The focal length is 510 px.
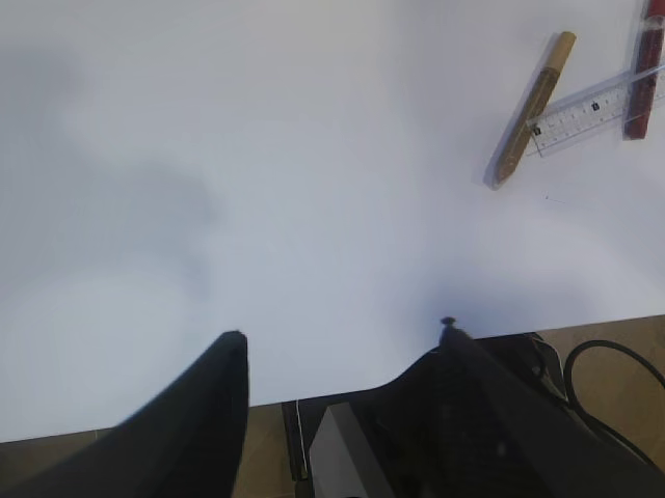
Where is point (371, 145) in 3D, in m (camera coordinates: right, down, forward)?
(0.029, -0.063, 0.372)

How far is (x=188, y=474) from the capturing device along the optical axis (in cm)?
7.7

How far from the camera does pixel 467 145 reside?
1.250ft

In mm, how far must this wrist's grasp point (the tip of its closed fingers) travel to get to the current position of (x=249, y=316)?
244

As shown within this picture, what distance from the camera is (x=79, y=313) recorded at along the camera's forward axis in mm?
343

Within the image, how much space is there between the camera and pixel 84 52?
35.1cm

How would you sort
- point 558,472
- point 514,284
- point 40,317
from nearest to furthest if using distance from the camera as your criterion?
point 558,472 < point 40,317 < point 514,284

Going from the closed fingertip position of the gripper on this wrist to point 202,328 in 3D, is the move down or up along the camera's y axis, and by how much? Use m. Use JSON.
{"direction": "down", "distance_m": 0.034}

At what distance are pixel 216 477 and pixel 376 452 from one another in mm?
759

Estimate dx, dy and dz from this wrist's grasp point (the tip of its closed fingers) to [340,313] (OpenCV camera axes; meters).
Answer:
(0.003, 0.026, 0.243)

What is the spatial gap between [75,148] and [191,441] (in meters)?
0.320

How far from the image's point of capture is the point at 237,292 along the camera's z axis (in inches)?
14.00

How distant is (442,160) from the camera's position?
14.88 inches

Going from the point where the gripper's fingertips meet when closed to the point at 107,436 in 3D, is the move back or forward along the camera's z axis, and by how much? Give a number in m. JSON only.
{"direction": "back", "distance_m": 0.043}

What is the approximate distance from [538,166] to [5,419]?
16.12 inches

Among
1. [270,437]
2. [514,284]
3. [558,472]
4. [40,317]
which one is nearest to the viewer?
[558,472]

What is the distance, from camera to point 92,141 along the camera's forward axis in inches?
13.73

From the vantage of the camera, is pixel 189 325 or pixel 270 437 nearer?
pixel 189 325

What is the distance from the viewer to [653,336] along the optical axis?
127.0cm

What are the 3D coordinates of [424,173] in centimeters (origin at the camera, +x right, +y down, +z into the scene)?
(6.8, -4.3, 37.6)

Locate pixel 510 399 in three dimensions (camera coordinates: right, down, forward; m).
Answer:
(0.030, 0.028, 0.086)

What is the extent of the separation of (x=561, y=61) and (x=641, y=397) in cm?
126.2

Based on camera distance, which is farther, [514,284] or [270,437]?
[270,437]

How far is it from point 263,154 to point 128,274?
123 millimetres

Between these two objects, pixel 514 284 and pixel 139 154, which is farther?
pixel 514 284

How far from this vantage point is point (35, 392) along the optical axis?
33.8 centimetres

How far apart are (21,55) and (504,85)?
341 mm
